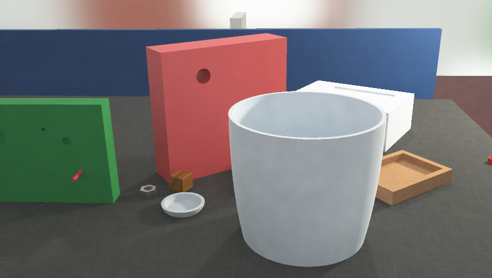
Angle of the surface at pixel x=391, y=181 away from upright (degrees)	90°
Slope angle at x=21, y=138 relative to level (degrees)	90°
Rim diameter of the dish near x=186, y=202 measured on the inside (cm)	5 centimeters
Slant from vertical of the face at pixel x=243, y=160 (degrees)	2°
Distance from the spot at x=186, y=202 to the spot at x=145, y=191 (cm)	6 centimeters
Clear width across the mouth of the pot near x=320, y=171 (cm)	16 centimeters
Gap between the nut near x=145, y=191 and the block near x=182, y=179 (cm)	2 centimeters
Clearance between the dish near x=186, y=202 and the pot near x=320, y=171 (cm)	6 centimeters
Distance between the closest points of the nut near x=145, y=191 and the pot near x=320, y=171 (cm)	13 centimeters
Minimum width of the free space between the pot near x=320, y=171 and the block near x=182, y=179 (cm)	11 centimeters
